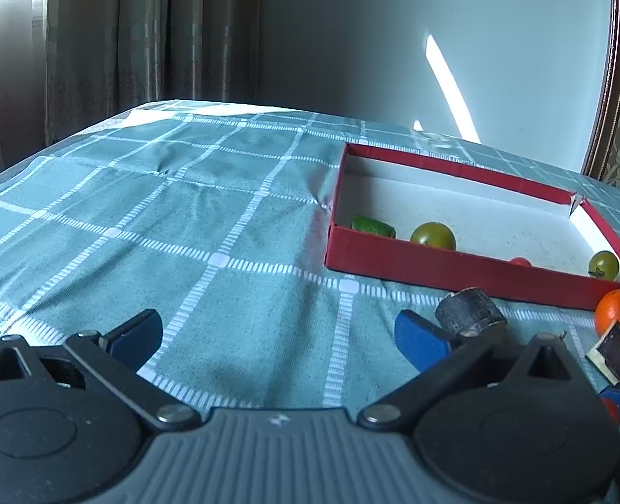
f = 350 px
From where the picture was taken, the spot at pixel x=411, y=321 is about 5.1 inches away.
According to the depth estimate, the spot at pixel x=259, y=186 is 13.0 inches from the camera.
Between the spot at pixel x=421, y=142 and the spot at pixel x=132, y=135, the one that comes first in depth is the spot at pixel x=132, y=135.
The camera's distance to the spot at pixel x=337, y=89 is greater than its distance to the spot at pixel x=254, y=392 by 39.4 inches.
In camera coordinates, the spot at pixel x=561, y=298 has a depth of 8.7 inches.
